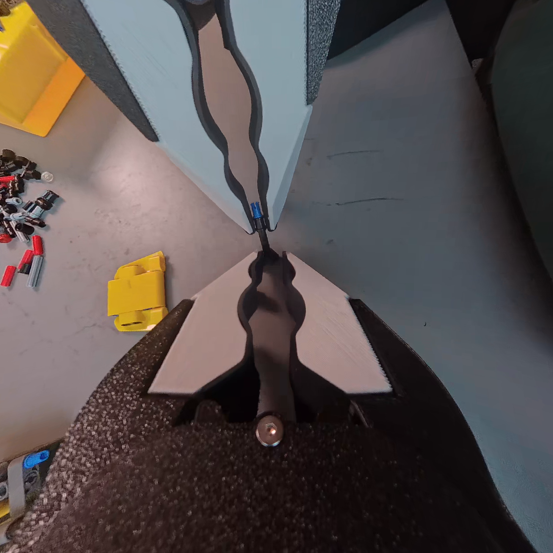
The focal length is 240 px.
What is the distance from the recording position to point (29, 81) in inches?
6.89

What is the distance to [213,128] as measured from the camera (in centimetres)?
10.0

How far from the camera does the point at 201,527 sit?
1.55 inches

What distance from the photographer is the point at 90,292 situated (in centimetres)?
17.1

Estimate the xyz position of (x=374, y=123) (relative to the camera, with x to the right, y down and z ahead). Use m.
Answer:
(0.068, -0.107, 0.169)

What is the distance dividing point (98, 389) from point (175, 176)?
163mm

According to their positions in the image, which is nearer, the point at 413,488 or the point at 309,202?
the point at 413,488

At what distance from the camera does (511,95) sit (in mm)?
121

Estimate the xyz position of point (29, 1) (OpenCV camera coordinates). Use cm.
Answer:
(-6.7, -7.4, 6.5)

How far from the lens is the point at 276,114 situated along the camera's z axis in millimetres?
95

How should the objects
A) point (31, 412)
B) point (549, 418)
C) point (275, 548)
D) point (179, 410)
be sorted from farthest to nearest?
point (31, 412)
point (549, 418)
point (179, 410)
point (275, 548)

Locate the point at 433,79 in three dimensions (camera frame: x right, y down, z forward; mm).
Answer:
(110, -139, 170)

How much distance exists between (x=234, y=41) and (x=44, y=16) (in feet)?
0.172

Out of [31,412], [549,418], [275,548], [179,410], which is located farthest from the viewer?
[31,412]

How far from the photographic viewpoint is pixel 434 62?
0.566 ft

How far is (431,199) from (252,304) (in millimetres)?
132

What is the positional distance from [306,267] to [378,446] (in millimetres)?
79

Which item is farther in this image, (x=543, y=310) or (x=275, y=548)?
(x=543, y=310)

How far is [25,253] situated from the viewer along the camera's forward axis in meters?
0.181

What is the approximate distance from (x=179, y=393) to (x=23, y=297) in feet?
0.654

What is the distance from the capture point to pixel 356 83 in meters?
0.178

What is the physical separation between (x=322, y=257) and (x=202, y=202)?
9.6 cm
